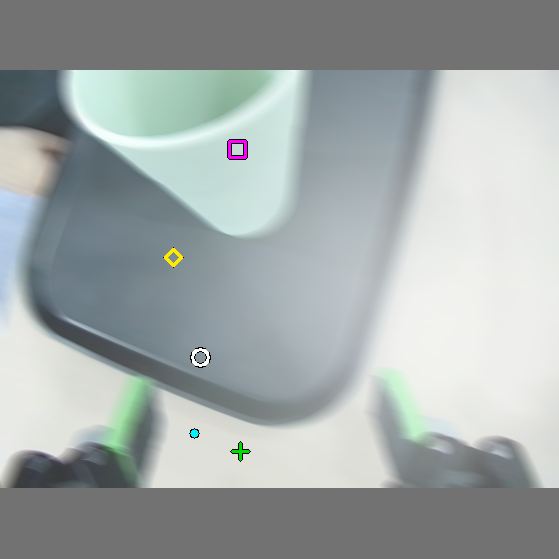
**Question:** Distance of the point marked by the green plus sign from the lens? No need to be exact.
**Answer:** approx. 25 cm

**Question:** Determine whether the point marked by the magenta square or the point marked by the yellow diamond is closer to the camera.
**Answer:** the point marked by the magenta square

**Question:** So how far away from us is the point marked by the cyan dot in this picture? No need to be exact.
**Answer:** approx. 25 cm

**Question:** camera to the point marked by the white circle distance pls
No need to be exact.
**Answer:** approx. 25 cm

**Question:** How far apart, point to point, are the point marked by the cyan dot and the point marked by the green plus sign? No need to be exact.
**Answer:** approx. 3 cm

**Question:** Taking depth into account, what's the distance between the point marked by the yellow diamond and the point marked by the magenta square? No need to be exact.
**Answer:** approx. 16 cm

